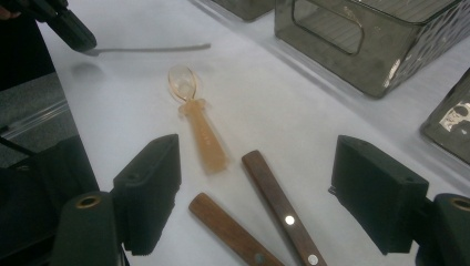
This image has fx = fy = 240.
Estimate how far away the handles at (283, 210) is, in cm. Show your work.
True size ≈ 1.4 cm
Endpoints: (274, 216), (292, 206)
Apparent size = √((292 - 274)² + (216 - 206)²) = 21 px
Distance from the camera = focal length · true size / apparent size = 240 · 1.4 / 21 = 16.0 cm
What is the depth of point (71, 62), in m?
0.311
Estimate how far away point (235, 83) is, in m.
0.258
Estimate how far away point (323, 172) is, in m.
0.190
